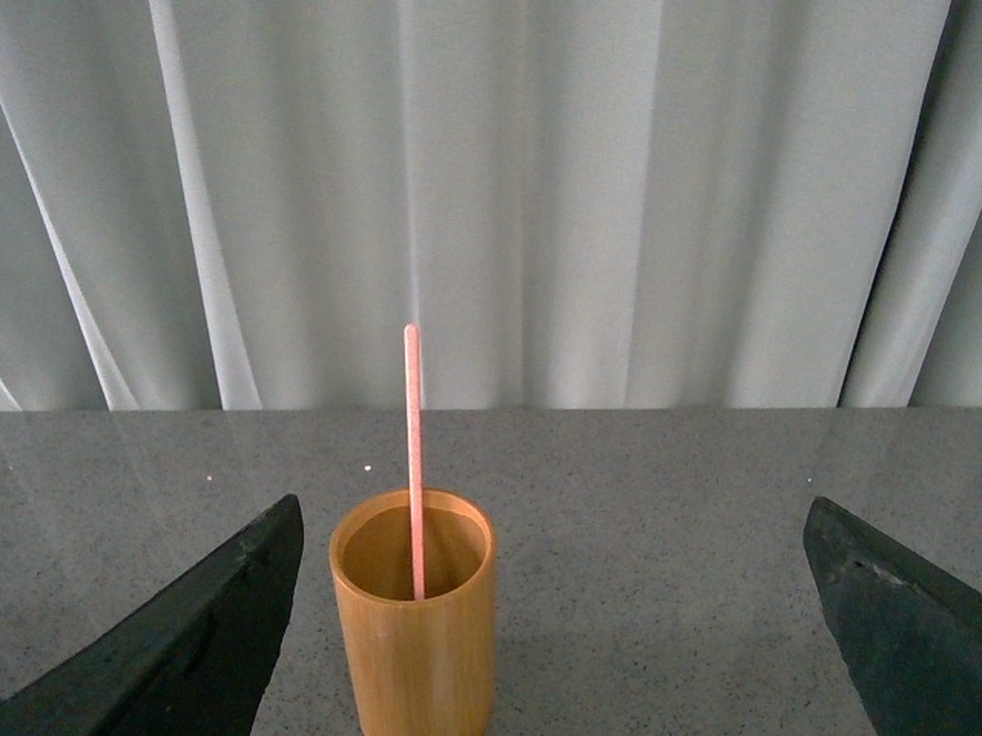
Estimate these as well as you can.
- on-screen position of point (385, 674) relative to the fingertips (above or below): below
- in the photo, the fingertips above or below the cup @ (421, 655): above
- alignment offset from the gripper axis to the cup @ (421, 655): left: 0.041 meters, down: 0.183 meters
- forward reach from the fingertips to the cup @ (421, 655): 0.103 meters
